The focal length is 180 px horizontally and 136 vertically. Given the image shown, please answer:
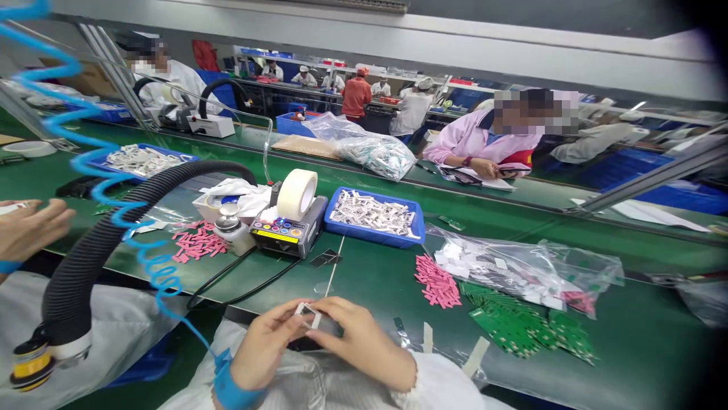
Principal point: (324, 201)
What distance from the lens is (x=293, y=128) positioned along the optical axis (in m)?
1.950

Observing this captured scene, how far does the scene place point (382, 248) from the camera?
468 millimetres

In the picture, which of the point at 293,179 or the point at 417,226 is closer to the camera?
the point at 293,179

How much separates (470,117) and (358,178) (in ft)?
2.408

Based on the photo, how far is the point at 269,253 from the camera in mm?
416

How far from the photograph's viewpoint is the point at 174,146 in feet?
3.537

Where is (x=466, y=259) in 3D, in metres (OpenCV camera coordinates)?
(0.360, 0.194, 0.449)

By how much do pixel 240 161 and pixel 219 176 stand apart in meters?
0.789

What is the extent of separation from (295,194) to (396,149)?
0.686 metres

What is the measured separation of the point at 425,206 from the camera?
112.5 cm

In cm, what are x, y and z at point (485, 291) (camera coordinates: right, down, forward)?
(36.2, 26.8, 39.6)

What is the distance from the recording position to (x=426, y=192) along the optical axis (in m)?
1.360

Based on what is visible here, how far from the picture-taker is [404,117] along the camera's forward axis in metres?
2.822

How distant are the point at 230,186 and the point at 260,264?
0.240m

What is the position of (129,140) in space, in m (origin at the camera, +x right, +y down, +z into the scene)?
(-1.078, -0.448, 0.971)

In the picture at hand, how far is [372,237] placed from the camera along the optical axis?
17.69 inches

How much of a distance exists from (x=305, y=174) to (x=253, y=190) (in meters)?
0.188

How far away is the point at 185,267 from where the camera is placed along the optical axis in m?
0.372

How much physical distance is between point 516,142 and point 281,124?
191.3 centimetres
